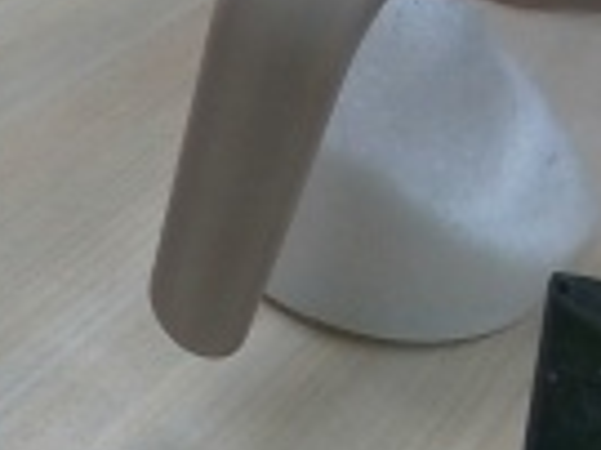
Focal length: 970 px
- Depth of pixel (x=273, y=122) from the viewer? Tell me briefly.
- The camera sees pixel (x=273, y=122) at a depth of 12 centimeters.
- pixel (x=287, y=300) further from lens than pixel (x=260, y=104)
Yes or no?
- Yes.
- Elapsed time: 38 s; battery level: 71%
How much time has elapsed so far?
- 38 s
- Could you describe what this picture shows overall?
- A slightly blurry close-up shows a pale, speckled, rounded object standing on a light wood-grain surface. A smooth brownish-grey piece with a rounded end slants down in front of it. Part of something dark pokes in at the lower right corner.
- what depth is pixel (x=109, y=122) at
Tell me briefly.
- From where the picture was taken, pixel (x=109, y=122) is about 21 centimeters away.
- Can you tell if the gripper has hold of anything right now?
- Nothing that can be seen clearly.
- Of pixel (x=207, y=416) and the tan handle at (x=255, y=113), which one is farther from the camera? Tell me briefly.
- Comparing pixel (x=207, y=416) and the tan handle at (x=255, y=113), the more distant object is pixel (x=207, y=416).
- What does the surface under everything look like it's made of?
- It looks like pale wood or a wood-effect material with a visible grain.
